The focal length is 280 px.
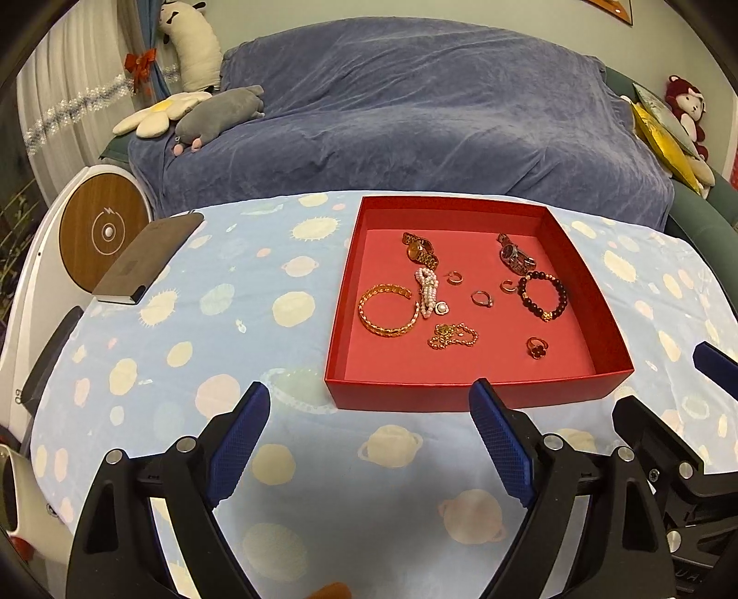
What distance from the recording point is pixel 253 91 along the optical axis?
924 millimetres

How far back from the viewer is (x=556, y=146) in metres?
0.670

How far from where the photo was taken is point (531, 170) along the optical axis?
2.307ft

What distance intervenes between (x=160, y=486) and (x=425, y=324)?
234mm

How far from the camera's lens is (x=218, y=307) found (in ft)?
0.951

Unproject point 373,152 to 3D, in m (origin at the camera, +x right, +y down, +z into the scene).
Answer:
(0.008, -0.462, 0.752)

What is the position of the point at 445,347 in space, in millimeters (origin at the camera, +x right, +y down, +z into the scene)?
(65, 32, 239)

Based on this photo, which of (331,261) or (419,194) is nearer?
(331,261)

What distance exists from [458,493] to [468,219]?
30.5 cm

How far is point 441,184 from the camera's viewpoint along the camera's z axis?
0.776m

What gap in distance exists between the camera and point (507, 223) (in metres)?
0.330

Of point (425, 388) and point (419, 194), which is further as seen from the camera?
point (419, 194)

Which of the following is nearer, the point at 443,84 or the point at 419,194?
the point at 419,194

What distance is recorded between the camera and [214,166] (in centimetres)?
79.9

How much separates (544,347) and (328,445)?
20.5 centimetres

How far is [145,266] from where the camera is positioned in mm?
336

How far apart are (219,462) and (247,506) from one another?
0.470 feet

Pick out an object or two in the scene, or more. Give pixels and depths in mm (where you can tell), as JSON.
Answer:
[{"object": "dark bead bracelet", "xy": [542, 295]}, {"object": "gold chain", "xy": [455, 337]}, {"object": "pearl strand", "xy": [427, 290]}, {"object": "blue-covered sofa", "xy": [415, 115], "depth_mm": 776}, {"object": "light blue spotted cloth", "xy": [231, 323], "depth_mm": 274}, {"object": "gold bangle", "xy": [385, 310]}]
